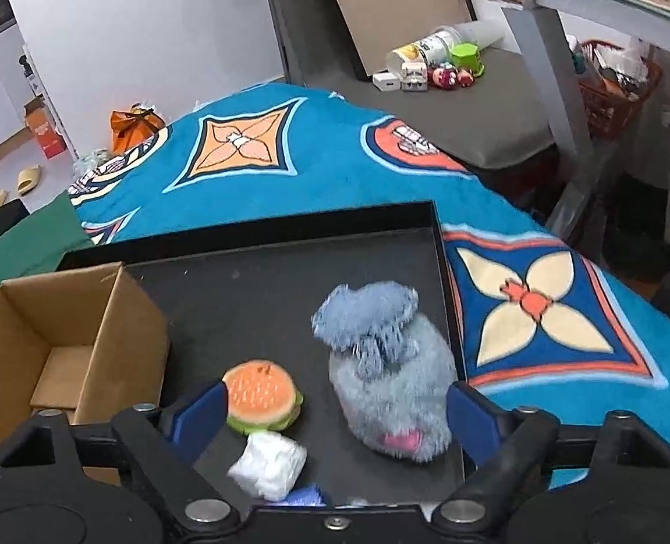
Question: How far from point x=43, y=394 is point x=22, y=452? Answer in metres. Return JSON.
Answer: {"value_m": 0.303}

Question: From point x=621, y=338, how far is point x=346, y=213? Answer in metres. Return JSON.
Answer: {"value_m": 0.243}

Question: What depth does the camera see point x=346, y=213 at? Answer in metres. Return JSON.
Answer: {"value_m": 0.362}

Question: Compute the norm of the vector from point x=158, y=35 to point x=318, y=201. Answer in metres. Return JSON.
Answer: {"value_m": 1.265}

